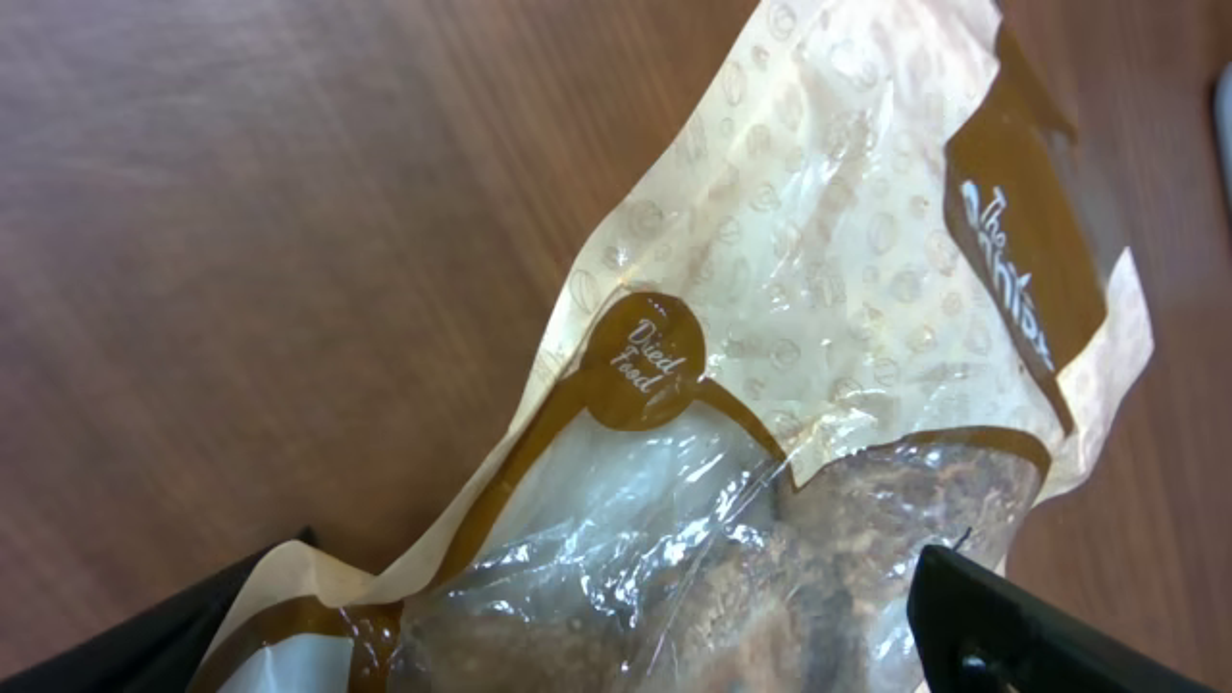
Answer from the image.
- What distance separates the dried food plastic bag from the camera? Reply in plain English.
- It's 5.4 inches away.
